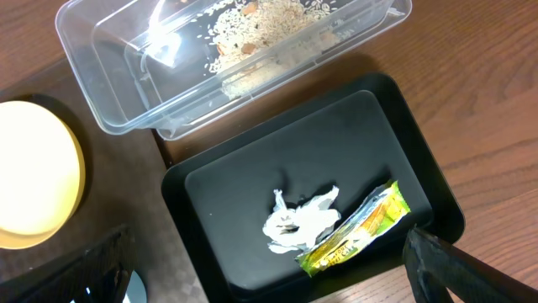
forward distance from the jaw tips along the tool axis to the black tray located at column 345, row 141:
21.5 centimetres.
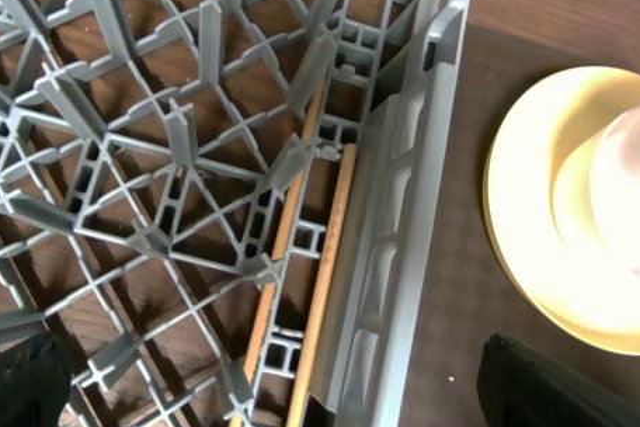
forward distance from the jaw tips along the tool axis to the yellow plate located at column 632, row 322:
15.3 centimetres.
